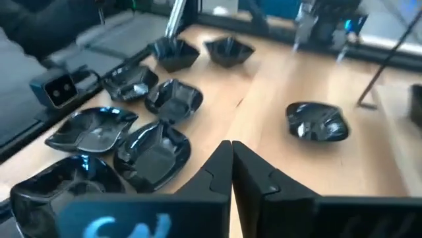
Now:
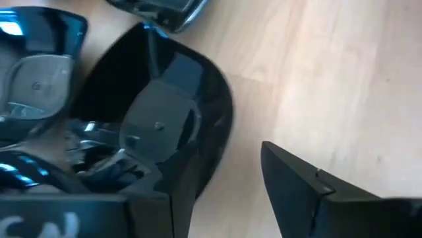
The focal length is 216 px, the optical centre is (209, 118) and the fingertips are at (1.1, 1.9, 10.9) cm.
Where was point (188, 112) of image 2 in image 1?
[170, 161]
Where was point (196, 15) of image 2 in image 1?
[184, 118]
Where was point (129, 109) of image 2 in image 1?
[140, 155]
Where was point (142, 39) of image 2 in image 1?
[157, 125]
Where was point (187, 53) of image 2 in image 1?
[176, 134]
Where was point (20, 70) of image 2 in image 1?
[95, 130]
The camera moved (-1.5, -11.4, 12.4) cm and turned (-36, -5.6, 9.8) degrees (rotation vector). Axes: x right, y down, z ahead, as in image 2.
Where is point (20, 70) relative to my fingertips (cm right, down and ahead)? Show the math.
In image 1: (95, 130)
Lens distortion: small
With the camera's turn undone = (95, 130) rotated by (36, 5.6, -9.8) degrees = (98, 4)
Parallax in x = 98 - 20 = 78 px
Pixels from centre = 98 - 209 = -111 px
Depth = (focal length * move right - pixels from centre * move ahead) / parallax = (216 * (-1.5) - (-111) * 12.4) / 78 = (-324 - (-1376.4)) / 78 = 1052.4 / 78 = 13.5 cm
Right of the camera ≈ -12.0 cm
Down from the camera ≈ -3.1 cm
From the fingertips = (right, down, depth) - fingertips = (-12.0, -3.1, 13.5) - (1.1, 1.9, 10.9) = (-13.1, -5.0, 2.6) cm
Between the fingers? no
